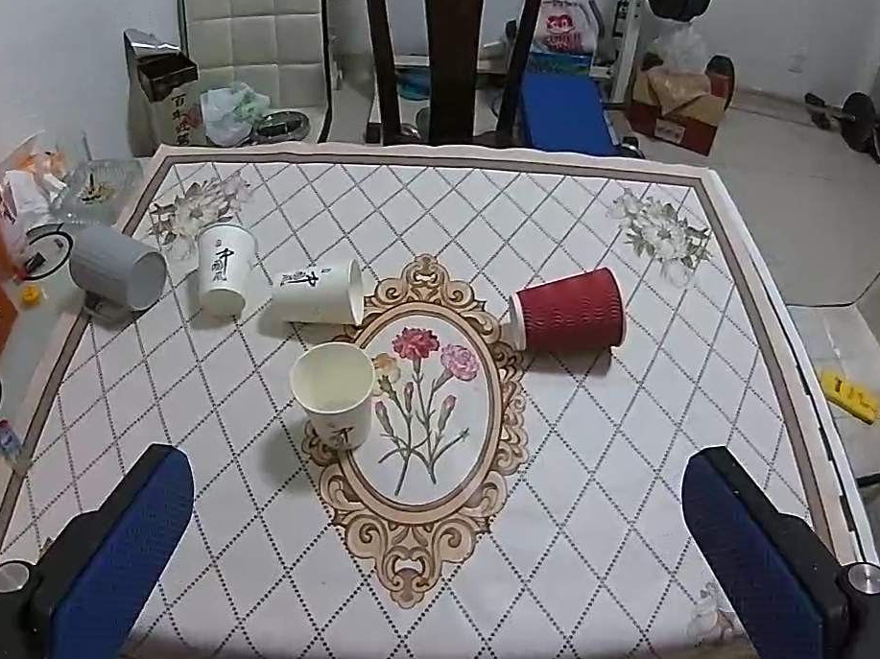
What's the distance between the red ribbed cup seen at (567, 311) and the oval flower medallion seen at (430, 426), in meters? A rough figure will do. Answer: Around 0.18 m, point to point.
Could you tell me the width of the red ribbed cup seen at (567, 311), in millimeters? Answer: It's about 105 mm across.
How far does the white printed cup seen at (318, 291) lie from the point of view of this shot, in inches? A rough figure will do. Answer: Roughly 24 in.
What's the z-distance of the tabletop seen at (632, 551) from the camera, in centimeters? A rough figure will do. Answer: About 48 cm from the camera.
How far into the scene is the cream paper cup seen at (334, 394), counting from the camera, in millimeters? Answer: Depth: 519 mm.
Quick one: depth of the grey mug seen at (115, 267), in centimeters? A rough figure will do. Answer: Depth: 61 cm.
